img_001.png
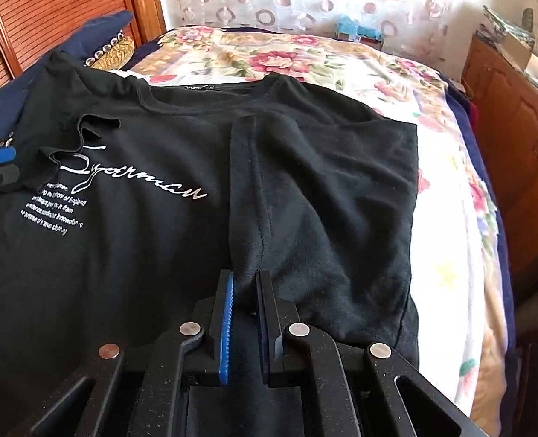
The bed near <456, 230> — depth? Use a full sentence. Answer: Seen from the camera, the bed near <456, 230> lies at a depth of 18.2cm.
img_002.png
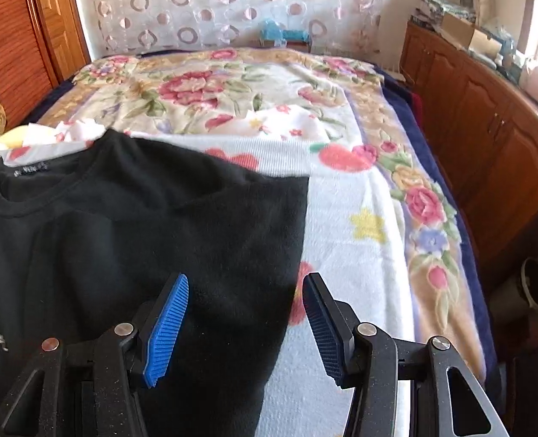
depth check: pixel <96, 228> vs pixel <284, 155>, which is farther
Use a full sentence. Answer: Given pixel <96, 228> and pixel <284, 155>, the farther one from the lens is pixel <284, 155>.
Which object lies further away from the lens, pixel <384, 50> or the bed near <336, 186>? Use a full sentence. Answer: Of pixel <384, 50> and the bed near <336, 186>, the more remote from the camera is pixel <384, 50>.
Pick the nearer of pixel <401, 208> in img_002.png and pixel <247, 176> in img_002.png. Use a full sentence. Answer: Looking at pixel <401, 208> in img_002.png and pixel <247, 176> in img_002.png, what sits nearer the lens is pixel <247, 176> in img_002.png.
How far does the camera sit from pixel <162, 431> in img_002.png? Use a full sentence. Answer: Along the camera's viewing axis, pixel <162, 431> in img_002.png is 8.1cm out.
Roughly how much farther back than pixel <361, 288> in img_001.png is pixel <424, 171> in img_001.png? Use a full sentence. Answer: The depth offset of pixel <424, 171> in img_001.png relative to pixel <361, 288> in img_001.png is 7.0cm.
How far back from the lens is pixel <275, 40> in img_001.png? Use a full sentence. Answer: The range from the camera to pixel <275, 40> in img_001.png is 105.5cm.
